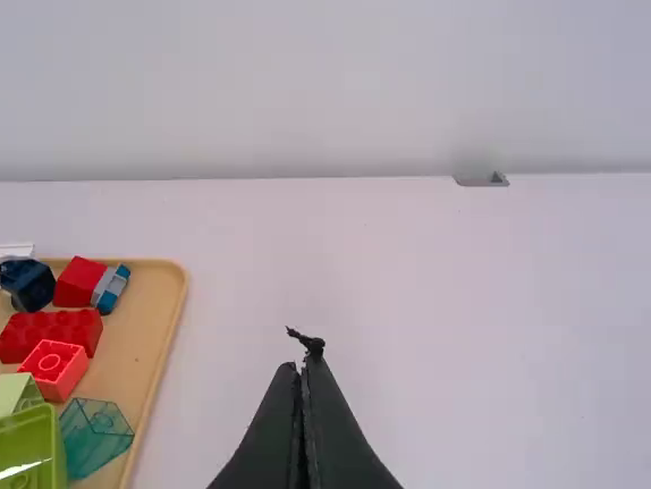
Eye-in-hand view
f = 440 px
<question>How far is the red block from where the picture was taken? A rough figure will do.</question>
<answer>315mm</answer>
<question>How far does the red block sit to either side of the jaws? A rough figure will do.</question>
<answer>left: 181mm</answer>
